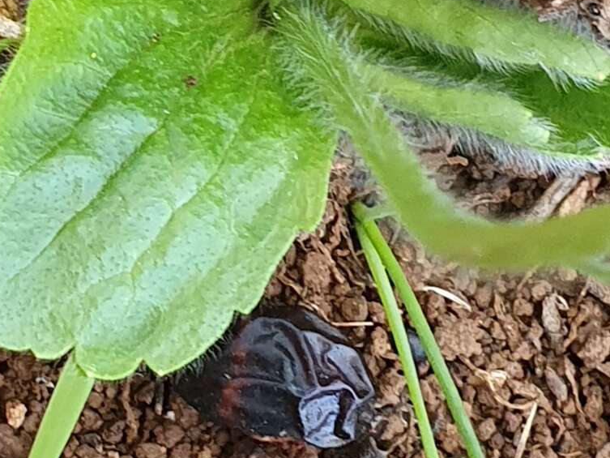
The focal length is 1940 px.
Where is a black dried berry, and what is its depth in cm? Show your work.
Position in the image: (283, 382)
Edges: (182, 371), (373, 391)
Apparent span = √((373 − 182)² + (391 − 371)²) = 192 px
Physical span ≈ 1.5 cm
Distance = focal length × physical span ÷ apparent span = 1940 × 1.5 ÷ 192 = 15.2 cm
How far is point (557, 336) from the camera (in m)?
0.160
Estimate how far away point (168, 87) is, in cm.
14.5
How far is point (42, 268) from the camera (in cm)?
14.0
